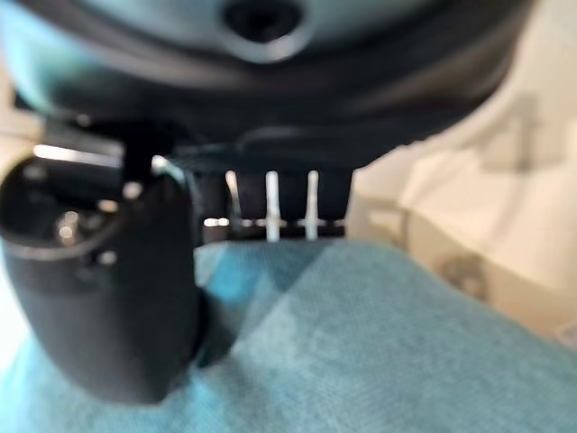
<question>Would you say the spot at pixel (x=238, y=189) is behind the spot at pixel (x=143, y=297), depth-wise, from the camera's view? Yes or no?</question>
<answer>Yes</answer>
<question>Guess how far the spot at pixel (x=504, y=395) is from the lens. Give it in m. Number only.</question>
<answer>0.077</answer>
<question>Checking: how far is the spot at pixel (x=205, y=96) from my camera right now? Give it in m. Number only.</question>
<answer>0.051</answer>
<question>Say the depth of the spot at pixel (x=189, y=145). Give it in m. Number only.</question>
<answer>0.068</answer>
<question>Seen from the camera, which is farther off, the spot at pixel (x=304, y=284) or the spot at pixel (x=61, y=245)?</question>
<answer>spot at pixel (x=304, y=284)</answer>
